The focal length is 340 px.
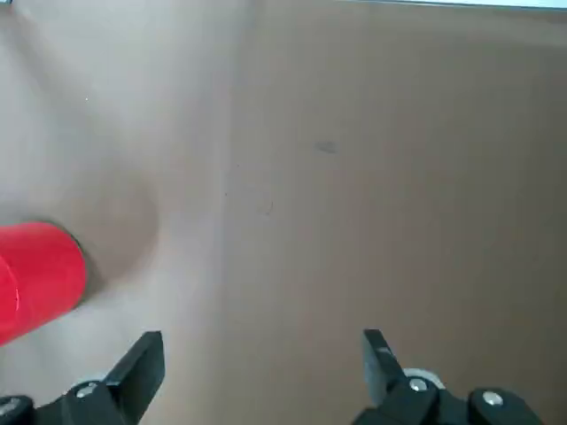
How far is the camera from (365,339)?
14.1cm

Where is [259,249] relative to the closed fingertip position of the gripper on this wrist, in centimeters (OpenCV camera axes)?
(-3.9, 1.1, 48.0)

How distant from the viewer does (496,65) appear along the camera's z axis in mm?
609

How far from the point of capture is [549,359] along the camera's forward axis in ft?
2.105

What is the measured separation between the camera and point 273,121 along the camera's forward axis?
0.620m

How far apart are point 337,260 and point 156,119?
0.422m

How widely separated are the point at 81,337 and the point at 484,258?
0.773 metres

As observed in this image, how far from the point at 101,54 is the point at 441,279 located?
748 millimetres

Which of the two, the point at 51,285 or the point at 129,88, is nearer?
the point at 51,285

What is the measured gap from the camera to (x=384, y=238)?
2.071 feet

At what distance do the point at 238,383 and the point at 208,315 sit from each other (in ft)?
0.475

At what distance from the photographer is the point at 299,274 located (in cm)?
63.7

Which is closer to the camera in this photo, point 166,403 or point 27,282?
point 27,282

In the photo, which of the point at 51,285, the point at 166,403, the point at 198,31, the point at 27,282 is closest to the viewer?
the point at 27,282

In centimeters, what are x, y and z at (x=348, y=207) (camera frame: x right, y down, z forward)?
(11.7, -1.2, 62.8)

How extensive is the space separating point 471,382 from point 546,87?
22.13 inches

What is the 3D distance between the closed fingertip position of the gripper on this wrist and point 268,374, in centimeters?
55.5

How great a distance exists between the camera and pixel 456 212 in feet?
2.055

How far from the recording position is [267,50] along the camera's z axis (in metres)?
0.613

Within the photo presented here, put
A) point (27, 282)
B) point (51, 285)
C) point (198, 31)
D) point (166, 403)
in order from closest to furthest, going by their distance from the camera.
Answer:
point (27, 282), point (51, 285), point (198, 31), point (166, 403)

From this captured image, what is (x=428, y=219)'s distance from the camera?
628 millimetres

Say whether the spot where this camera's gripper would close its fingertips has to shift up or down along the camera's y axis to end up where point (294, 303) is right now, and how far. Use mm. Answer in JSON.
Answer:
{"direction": "down", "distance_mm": 112}

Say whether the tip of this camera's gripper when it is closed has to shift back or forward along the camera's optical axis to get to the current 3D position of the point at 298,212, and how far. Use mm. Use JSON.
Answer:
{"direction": "forward", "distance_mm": 475}

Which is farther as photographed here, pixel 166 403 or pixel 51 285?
pixel 166 403

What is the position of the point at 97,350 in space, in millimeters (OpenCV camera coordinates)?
(-358, 261, 652)

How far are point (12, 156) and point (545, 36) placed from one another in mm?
988

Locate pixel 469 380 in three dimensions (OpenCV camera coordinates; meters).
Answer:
(0.351, 0.317, 0.646)
